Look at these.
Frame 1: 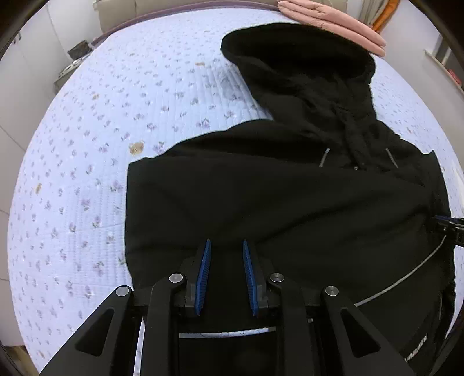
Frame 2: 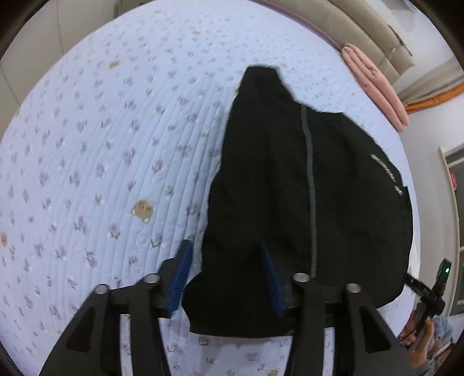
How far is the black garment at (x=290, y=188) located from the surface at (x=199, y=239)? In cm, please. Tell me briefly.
Roughly 12.0 cm in a straight line.
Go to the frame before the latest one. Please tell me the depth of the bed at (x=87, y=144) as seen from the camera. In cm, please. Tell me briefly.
Close to 20.6 cm.
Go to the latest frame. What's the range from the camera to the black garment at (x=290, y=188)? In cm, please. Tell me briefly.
The depth is 15.9 cm.
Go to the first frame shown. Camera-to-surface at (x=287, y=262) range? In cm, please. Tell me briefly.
Around 11.3 cm.
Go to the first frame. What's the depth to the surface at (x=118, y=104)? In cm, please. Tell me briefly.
That's 23.9 cm.
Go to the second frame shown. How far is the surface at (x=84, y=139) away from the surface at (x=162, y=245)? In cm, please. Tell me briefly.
Looks like 18.1 cm.
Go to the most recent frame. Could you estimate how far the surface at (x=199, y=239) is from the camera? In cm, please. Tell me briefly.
I'd say 20.8 cm.
